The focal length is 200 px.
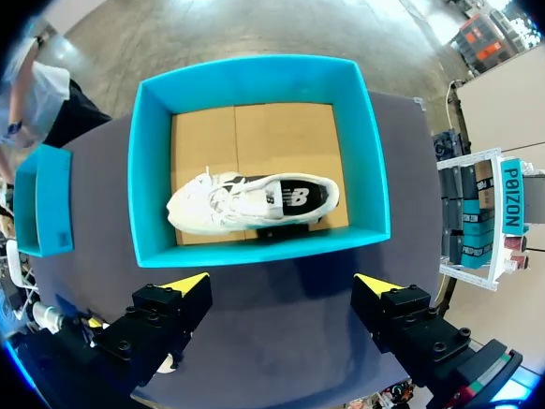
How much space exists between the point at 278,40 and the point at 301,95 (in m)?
1.423

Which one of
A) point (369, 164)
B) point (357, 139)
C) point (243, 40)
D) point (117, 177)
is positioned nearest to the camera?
point (369, 164)

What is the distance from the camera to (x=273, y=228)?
0.372 metres

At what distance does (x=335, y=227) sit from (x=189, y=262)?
0.275 metres

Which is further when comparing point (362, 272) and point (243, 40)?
point (243, 40)

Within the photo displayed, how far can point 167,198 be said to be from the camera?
349 millimetres

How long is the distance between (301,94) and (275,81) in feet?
0.219

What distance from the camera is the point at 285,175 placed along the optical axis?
0.286m

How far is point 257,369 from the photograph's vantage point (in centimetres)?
37.3

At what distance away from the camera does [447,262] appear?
3.310 feet

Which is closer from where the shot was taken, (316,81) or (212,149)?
(316,81)

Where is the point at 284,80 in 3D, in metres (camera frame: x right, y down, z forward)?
(0.018, -0.224, 0.304)

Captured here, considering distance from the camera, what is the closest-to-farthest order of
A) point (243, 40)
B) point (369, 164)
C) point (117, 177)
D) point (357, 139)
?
point (369, 164) → point (357, 139) → point (117, 177) → point (243, 40)

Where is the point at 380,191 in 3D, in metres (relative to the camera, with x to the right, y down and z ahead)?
(0.158, -0.020, 0.258)

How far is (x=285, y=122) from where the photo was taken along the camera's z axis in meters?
0.381

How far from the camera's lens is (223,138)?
375 millimetres

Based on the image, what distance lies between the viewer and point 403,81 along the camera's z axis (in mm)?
1284

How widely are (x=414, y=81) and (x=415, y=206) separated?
1.848m

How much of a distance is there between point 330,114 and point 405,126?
8.66 inches

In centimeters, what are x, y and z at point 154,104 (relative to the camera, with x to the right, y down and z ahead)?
(-22.3, -18.5, 28.5)

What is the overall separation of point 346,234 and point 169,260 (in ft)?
0.893

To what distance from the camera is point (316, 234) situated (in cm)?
34.2

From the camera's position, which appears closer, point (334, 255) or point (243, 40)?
point (334, 255)
